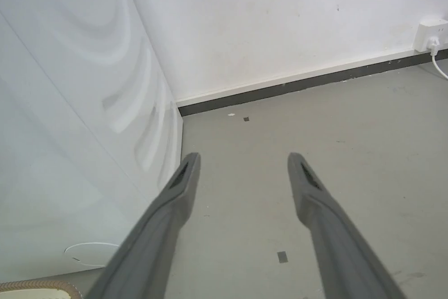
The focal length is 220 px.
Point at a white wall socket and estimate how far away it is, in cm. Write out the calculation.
Location: (432, 28)
Endpoints: (417, 31), (444, 39)
Span in the image = √((444 − 417)² + (39 − 31)²) = 28 px
True span ≈ 9.4 cm
Distance = focal length × true span ÷ span in the image = 220 × 9.4 ÷ 28 = 73.9 cm
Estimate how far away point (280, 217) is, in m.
0.495
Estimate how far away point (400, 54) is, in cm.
77.9
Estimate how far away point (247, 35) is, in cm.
66.7
